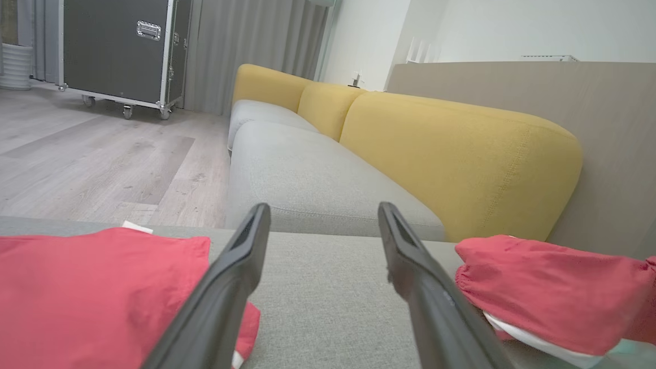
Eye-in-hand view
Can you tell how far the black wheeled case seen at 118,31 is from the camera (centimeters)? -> Depth: 189.2 centimeters.
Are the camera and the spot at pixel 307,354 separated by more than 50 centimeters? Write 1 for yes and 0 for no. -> 0
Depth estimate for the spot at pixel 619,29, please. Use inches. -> Around 37.7 inches.
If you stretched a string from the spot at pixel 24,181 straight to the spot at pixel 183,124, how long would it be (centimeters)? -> roughly 154.1 centimeters
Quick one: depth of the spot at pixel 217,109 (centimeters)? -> Its depth is about 327.5 centimeters.
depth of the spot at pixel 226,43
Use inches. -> Roughly 121.3 inches.
